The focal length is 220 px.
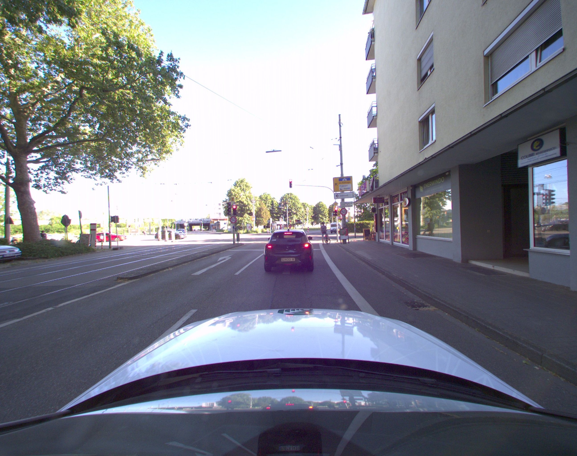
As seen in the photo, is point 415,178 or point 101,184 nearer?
point 415,178

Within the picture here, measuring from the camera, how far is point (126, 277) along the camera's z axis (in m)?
6.36

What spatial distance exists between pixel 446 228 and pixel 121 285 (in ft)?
38.1

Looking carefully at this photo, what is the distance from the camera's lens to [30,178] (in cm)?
1478

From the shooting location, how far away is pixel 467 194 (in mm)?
7020

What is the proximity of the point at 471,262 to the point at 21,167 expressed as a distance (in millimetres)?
25514

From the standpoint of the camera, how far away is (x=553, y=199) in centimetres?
444

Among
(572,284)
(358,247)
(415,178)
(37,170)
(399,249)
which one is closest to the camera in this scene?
(572,284)

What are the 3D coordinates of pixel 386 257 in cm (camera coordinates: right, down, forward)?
(384, 125, 883)

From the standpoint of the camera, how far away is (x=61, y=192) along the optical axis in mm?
17936

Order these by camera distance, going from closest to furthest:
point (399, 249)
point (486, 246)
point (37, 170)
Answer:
point (486, 246), point (399, 249), point (37, 170)

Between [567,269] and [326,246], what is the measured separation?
12.1 metres

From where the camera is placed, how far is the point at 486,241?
6975 mm

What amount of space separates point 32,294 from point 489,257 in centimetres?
1264

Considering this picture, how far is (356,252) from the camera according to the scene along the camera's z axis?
1105cm

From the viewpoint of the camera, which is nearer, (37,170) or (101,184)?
(37,170)

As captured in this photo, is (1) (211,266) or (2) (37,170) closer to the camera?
(1) (211,266)

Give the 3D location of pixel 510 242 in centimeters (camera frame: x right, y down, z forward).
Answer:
(717, 52, 711)

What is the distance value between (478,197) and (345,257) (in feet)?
17.7

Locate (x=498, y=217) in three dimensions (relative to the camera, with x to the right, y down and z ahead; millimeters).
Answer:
(6587, -298, 6914)

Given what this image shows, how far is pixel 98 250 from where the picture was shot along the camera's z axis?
17657mm

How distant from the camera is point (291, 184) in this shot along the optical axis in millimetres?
20754

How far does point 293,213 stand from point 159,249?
61485 mm
